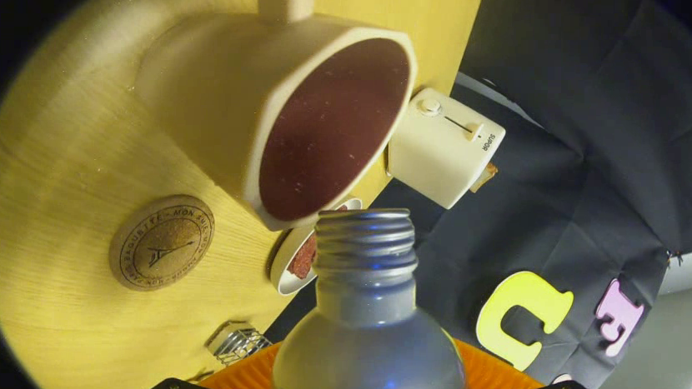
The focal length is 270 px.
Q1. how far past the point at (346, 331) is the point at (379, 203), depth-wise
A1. 656 mm.

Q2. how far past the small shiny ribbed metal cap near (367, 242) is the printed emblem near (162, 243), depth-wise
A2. 96 mm.

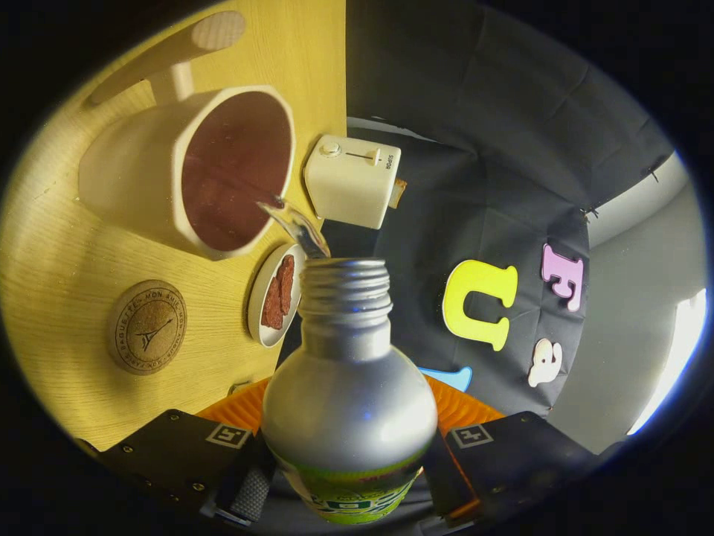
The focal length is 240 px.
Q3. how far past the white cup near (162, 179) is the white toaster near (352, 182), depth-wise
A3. 340 mm.

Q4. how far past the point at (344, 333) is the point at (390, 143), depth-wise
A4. 778 mm.

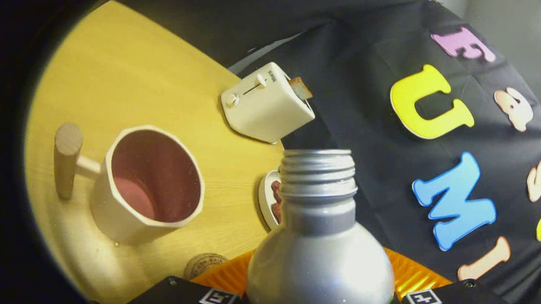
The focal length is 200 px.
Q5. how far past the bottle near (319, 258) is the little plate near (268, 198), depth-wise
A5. 307 mm.

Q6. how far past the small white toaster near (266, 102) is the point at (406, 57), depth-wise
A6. 219 mm.

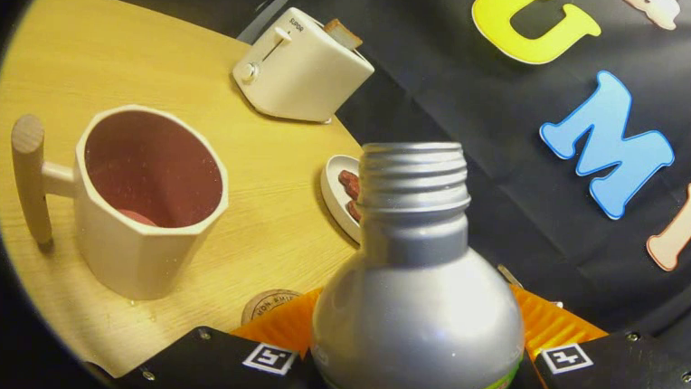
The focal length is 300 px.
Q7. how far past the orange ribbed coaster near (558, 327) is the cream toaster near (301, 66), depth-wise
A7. 310 mm.

